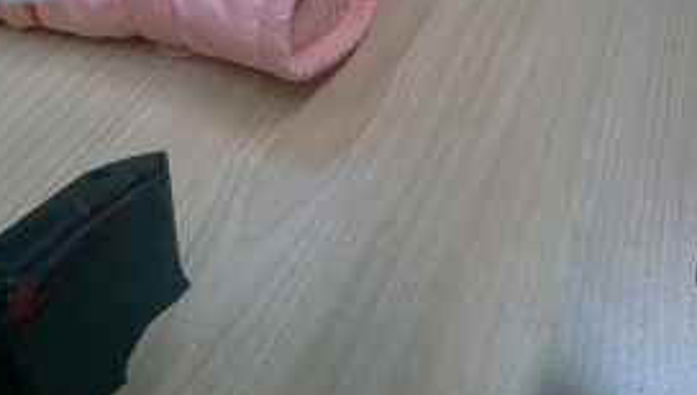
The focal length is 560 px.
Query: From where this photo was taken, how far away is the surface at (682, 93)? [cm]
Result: Roughly 16.4 centimeters.
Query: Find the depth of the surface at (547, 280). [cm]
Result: Its depth is about 13.2 centimeters.
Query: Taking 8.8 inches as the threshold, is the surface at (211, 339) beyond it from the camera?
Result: No.
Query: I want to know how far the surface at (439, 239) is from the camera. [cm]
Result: Somewhere near 14.0 centimeters.
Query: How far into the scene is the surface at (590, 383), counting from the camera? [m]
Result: I'd say 0.117 meters.
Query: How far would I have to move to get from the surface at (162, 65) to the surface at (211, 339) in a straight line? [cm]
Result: 10.0 centimeters
